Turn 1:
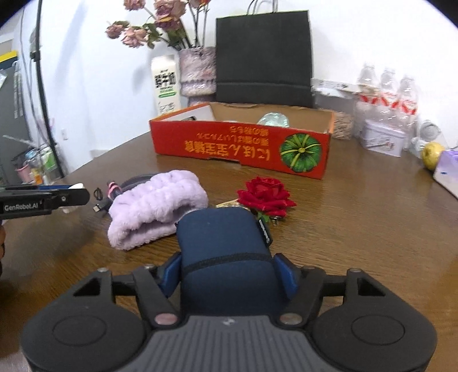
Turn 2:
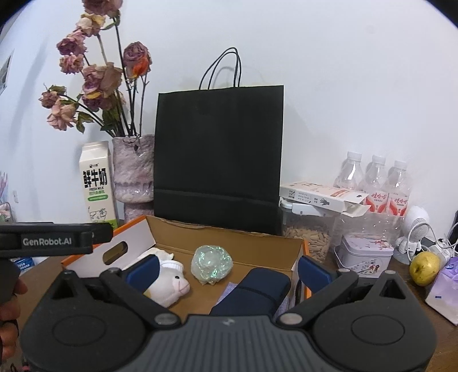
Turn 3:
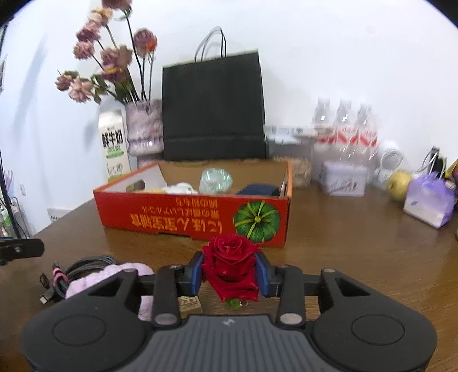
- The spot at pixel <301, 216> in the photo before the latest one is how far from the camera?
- Relative to the camera, the spot at pixel <301, 216> in the photo before the latest one sits at a depth of 37.1cm.
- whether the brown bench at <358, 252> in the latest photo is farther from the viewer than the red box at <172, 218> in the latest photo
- No.
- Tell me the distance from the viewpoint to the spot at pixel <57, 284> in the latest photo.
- Along the camera's viewing axis, the spot at pixel <57, 284> in the latest photo is 17.4cm out.
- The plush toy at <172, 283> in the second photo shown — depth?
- The distance between the lens and the plush toy at <172, 283> in the second photo shown is 26.6cm.
